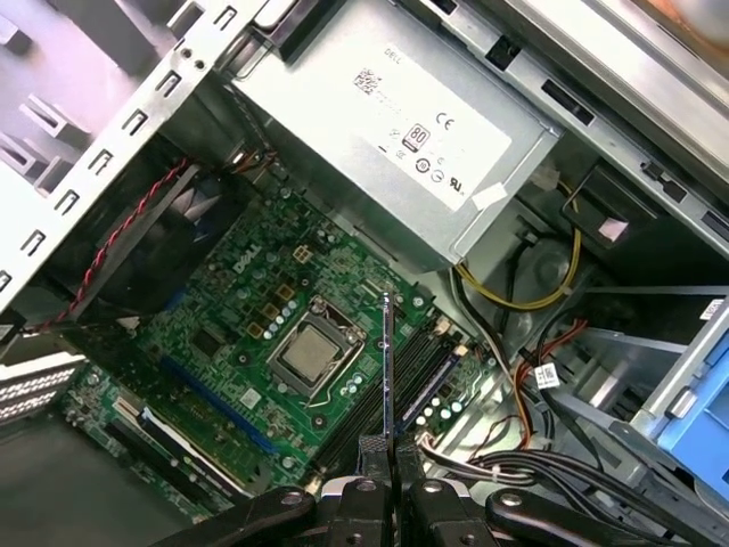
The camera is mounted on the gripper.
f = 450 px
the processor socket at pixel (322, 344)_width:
6.5 centimetres
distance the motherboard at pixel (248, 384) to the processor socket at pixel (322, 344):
6.5 centimetres
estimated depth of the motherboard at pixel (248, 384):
34.3 centimetres
